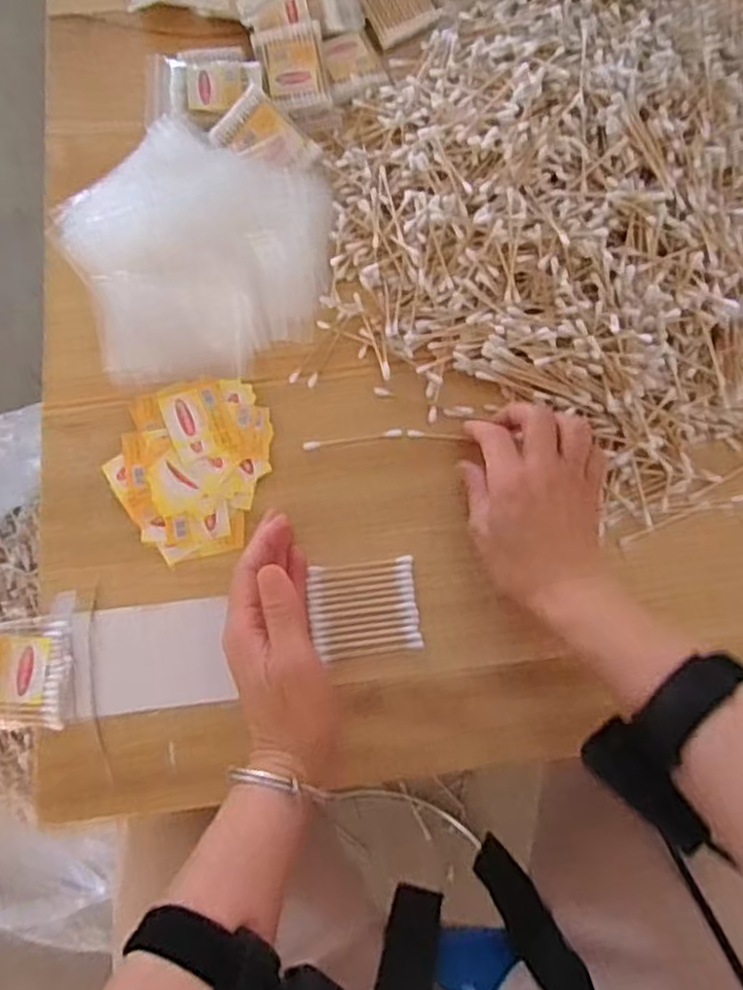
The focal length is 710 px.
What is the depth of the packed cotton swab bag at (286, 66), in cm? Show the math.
Edge pixels: (285, 26), (305, 112)
True size: about 7.2 cm
Apparent size = sqrt((305 - 285)^2 + (112 - 26)^2) = 88 px
Distance = focal length * true size / apparent size = 710 * 7.2 / 88 = 58.1 cm
